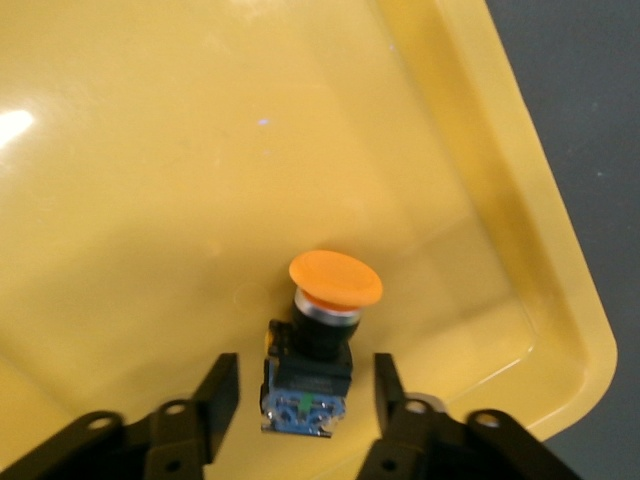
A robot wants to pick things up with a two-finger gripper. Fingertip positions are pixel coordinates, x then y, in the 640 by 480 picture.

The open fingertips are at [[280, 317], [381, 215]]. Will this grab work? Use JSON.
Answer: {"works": false, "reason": "finger_hits_object"}

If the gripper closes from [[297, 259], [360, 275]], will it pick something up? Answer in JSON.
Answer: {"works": false, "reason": "too_narrow"}

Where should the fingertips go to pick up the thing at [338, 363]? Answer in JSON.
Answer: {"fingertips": [[243, 322], [367, 338]]}

